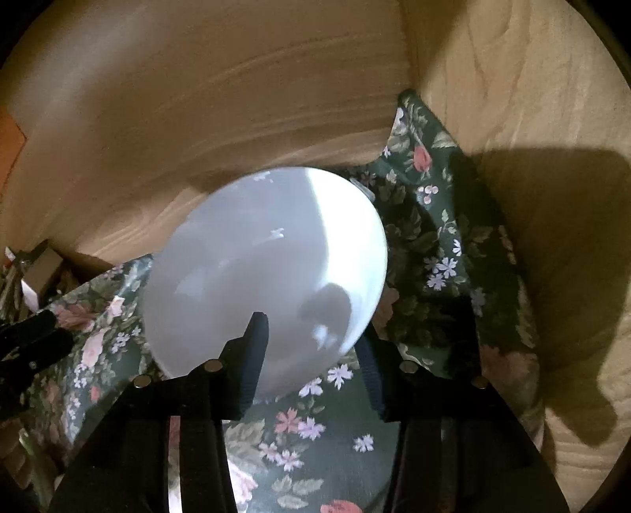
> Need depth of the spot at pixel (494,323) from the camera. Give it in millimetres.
76 mm
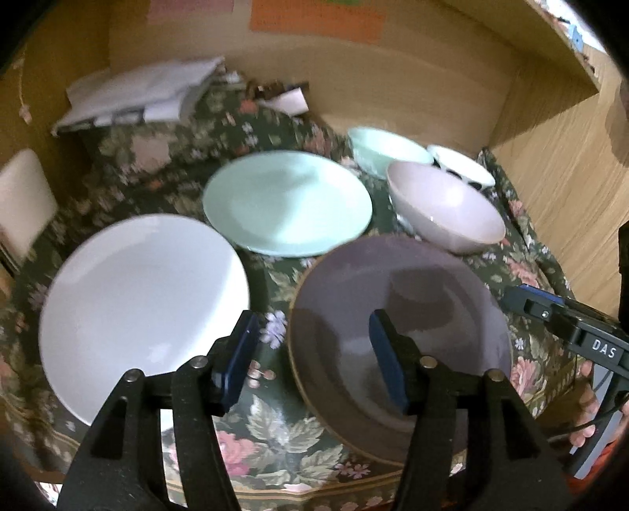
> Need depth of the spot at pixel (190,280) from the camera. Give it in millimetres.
176 mm
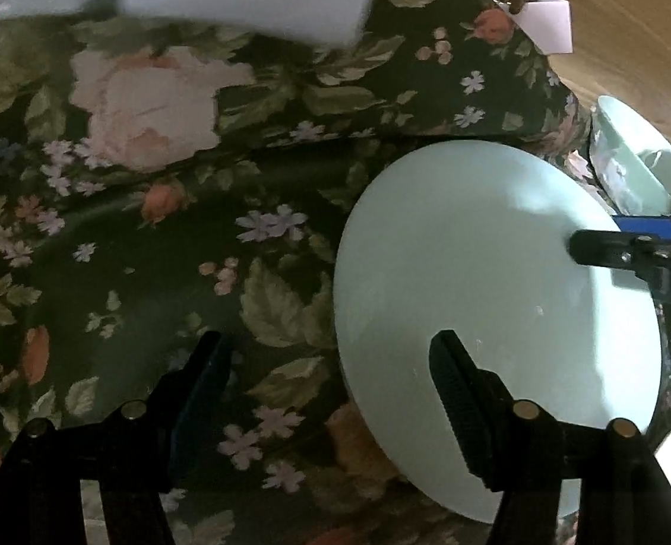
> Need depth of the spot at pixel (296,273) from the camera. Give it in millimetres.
140 mm
